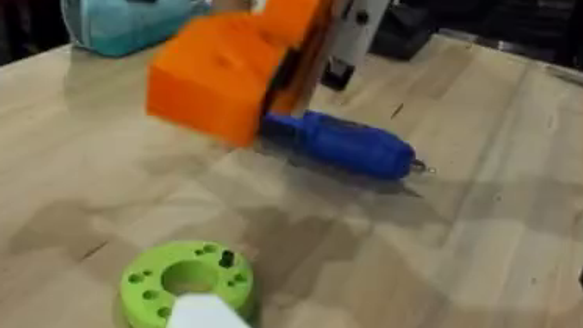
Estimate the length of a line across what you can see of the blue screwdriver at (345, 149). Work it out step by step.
Physical span ≈ 4.3 cm
Edges: (341, 167), (353, 123)
Span in pixels = sqrt((353 - 341)^2 + (167 - 123)^2) = 46 px
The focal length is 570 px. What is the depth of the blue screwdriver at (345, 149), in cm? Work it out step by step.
Depth = focal length * physical span / span in pixels = 570 * 4.3 / 46 = 53.3 cm
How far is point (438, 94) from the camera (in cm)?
74.3
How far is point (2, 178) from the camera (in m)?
0.48
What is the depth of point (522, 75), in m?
0.84
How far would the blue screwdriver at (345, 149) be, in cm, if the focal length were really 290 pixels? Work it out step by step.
Depth = focal length * physical span / span in pixels = 290 * 4.3 / 46 = 27.1 cm
